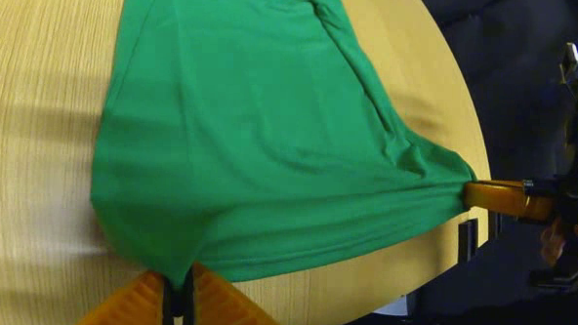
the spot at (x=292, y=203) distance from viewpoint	235mm.
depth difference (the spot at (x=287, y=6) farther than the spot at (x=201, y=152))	106mm.
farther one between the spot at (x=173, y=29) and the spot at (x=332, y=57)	The spot at (x=332, y=57).
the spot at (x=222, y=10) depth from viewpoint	262mm.
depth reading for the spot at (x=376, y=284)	284mm.
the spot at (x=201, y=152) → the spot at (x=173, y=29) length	124mm.
